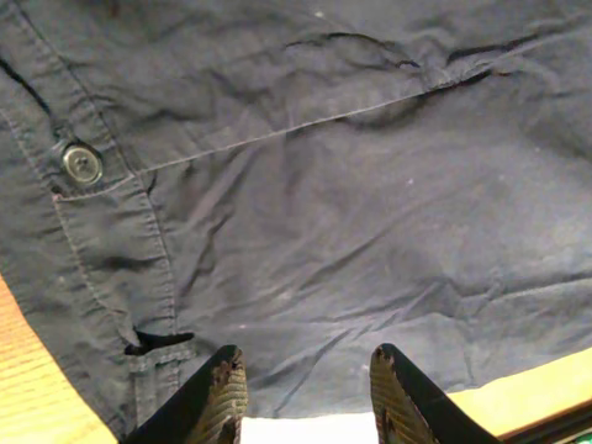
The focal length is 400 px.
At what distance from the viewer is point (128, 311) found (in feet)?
0.747

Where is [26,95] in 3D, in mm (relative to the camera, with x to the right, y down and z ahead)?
(-114, -54, 172)

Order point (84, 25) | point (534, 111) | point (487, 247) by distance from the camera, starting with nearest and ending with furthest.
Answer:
point (84, 25) → point (534, 111) → point (487, 247)

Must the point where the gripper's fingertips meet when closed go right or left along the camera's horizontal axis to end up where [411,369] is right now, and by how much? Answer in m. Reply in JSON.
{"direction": "right", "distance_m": 0.020}

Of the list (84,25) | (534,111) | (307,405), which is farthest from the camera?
(307,405)

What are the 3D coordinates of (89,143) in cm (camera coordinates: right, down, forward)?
(-9.5, -3.6, 18.6)

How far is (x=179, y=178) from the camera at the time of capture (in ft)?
0.662

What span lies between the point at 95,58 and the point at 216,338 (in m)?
0.166

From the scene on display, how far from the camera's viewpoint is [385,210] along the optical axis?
0.778ft

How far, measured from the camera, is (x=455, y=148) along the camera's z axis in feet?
0.754

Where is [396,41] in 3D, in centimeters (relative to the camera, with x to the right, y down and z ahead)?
(5.0, -9.0, 19.6)

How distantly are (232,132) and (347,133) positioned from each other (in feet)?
0.196

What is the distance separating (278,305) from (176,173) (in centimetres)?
10.2

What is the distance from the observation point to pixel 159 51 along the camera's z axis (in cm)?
17.6

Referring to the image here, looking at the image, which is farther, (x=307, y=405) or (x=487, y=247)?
(x=307, y=405)

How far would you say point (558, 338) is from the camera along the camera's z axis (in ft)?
0.989

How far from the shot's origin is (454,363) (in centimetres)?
31.1

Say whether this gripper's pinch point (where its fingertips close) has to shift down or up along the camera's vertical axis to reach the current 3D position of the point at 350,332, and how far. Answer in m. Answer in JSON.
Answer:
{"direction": "down", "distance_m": 0.042}

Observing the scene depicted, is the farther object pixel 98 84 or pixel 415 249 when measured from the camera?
pixel 415 249

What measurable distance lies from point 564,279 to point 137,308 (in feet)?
1.000

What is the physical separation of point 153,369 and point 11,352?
7.5 centimetres

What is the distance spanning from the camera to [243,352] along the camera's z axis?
26.0 centimetres

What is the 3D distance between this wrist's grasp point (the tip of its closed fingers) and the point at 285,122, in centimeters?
13.6

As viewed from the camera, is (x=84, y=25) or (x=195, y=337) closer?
(x=84, y=25)

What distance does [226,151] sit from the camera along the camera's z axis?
20.1 cm

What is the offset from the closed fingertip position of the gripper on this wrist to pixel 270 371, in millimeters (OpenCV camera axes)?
(-19, 68, 177)

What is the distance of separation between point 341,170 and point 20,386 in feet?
0.724
